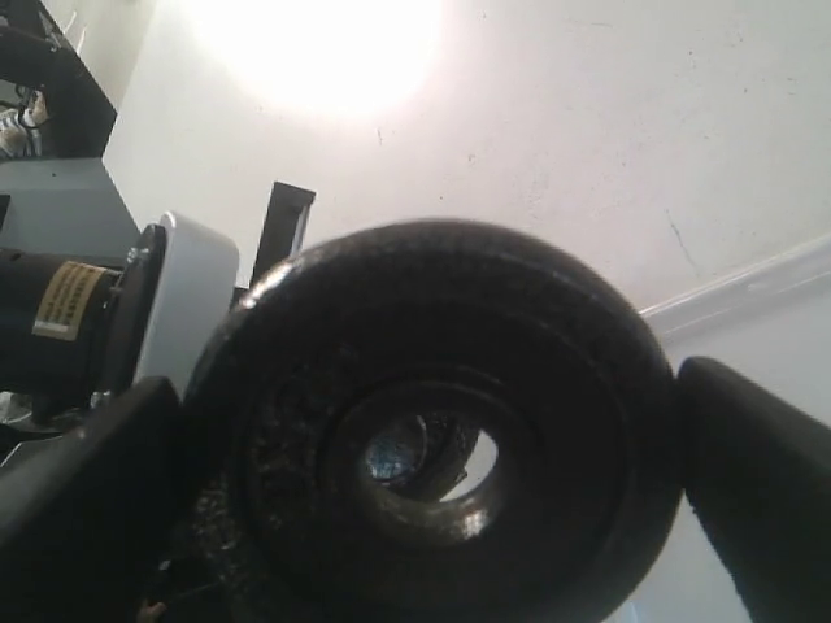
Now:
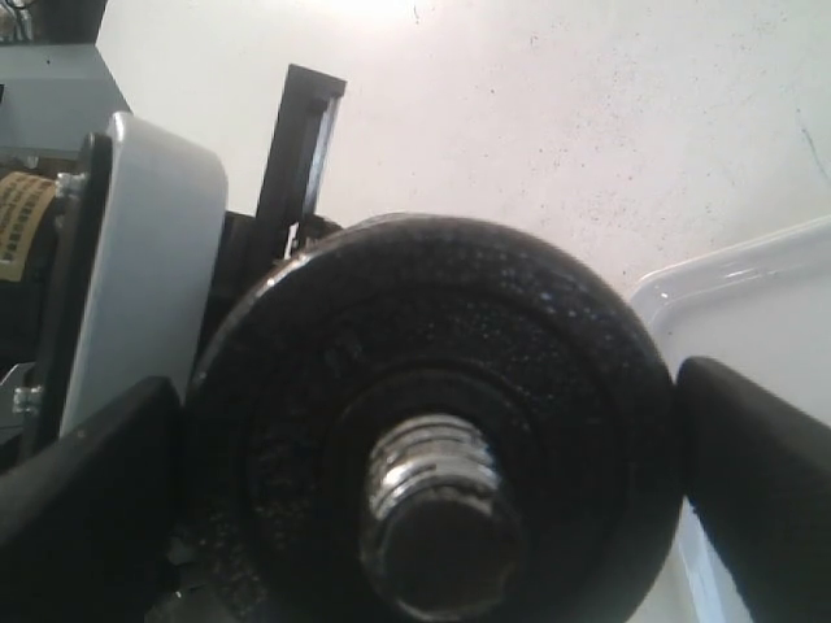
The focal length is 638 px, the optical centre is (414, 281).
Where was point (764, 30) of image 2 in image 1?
[639, 150]
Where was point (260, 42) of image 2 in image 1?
[250, 158]
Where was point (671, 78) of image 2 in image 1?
[575, 187]
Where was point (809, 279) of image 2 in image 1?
[684, 342]
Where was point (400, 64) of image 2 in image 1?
[367, 176]
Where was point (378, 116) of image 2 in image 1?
[349, 219]
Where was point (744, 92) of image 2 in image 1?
[628, 197]
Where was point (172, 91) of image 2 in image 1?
[171, 200]
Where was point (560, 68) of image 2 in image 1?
[492, 179]
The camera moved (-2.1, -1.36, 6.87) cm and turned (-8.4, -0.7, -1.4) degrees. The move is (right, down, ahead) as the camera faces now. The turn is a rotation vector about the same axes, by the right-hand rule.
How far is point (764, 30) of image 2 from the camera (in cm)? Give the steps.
Match in image 1: (639, 150)
Lens distortion: small
Without the rotation = (639, 150) rotated by (8.4, 0.7, 1.4) degrees = (662, 54)
Shift in x = 662 - 764 = -102 px
Pixels from centre = 662 - 414 = 248 px
Depth = (focal length × move right - pixels from centre × move ahead) / shift = (638 × (-2.1) - 248 × 6.87) / (-102) = (-1339.8 - 1703.76) / (-102) = -3043.56 / (-102) = 29.8 cm
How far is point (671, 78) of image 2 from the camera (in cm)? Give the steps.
Match in image 1: (575, 187)
Lens distortion: small
Without the rotation = (575, 187) rotated by (8.4, 0.7, 1.4) degrees = (592, 92)
Shift in x = 592 - 671 = -79 px
Pixels from centre = 592 - 414 = 178 px
Depth = (focal length × move right - pixels from centre × move ahead) / shift = (638 × (-2.1) - 178 × 6.87) / (-79) = (-1339.8 - 1222.86) / (-79) = -2562.66 / (-79) = 32.4 cm
